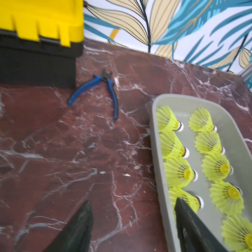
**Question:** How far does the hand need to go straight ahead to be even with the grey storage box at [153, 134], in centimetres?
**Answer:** 20.5 cm

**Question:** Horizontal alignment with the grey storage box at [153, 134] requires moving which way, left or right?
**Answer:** Right

